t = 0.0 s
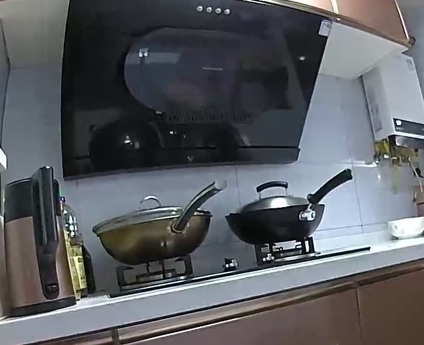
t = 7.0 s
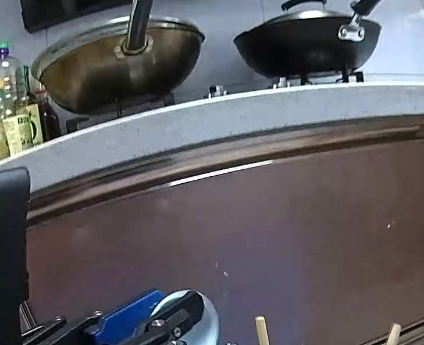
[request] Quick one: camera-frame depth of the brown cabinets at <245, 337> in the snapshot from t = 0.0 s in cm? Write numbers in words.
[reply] Sixty-six centimetres
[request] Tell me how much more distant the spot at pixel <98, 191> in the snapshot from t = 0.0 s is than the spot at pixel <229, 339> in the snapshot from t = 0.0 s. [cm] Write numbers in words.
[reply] Fifty-five centimetres
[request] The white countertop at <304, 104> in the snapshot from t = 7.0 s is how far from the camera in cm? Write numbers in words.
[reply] Forty centimetres
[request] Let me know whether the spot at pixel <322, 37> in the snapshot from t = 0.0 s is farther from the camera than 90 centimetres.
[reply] Yes
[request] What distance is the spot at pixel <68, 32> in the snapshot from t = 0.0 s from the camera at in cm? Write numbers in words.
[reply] Ninety-five centimetres
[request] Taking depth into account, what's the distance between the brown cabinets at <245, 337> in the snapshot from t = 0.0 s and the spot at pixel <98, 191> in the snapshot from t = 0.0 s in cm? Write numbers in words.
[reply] Seventy-six centimetres
